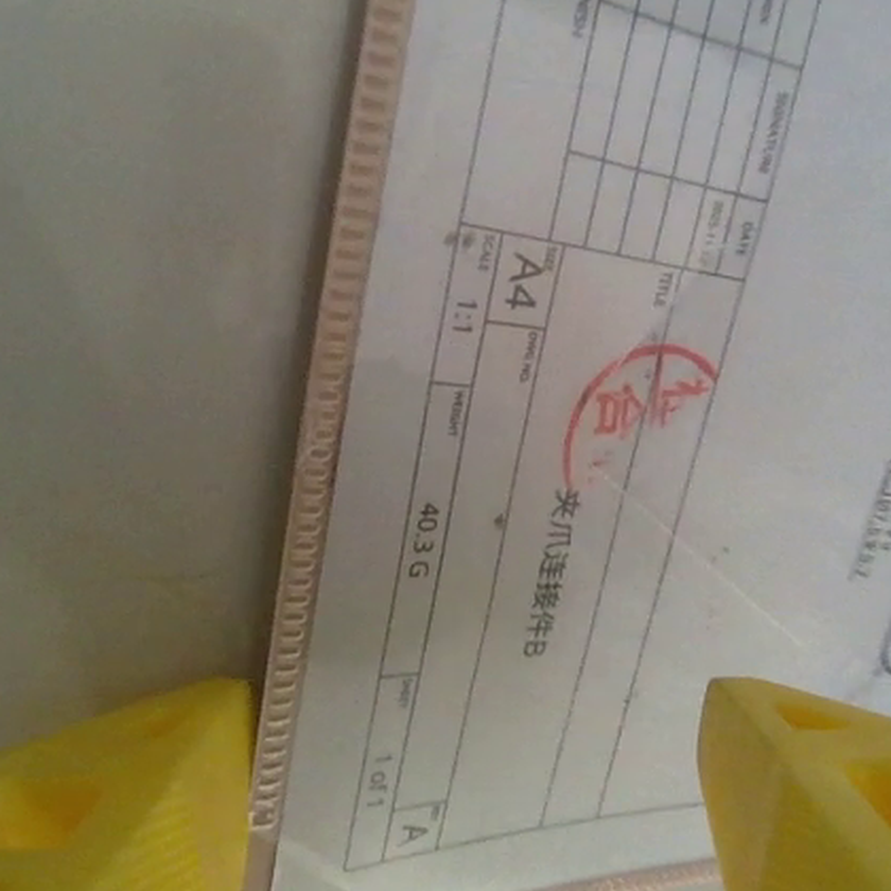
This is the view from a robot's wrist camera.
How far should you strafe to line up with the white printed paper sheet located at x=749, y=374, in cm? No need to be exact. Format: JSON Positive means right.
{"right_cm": 3}
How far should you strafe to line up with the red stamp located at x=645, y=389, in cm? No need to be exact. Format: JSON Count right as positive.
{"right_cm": 2}
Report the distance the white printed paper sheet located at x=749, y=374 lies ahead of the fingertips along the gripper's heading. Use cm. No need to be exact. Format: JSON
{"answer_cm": 3}
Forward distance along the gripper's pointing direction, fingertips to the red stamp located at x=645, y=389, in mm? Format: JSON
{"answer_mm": 25}
